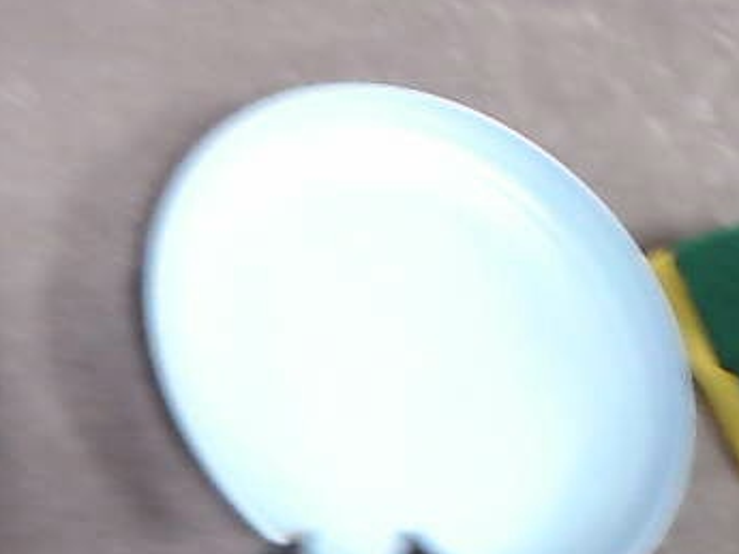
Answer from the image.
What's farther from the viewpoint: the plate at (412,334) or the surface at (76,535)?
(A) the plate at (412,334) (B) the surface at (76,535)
A
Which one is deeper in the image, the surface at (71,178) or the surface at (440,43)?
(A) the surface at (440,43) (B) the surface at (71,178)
A
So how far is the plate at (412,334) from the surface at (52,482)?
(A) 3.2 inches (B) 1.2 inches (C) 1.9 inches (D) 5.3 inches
D
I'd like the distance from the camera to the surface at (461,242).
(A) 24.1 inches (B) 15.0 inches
B
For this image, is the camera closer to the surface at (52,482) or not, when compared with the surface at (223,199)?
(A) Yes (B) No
A
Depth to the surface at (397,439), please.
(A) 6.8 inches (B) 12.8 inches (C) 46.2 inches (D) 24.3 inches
B
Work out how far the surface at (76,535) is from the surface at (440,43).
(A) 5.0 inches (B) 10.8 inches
B
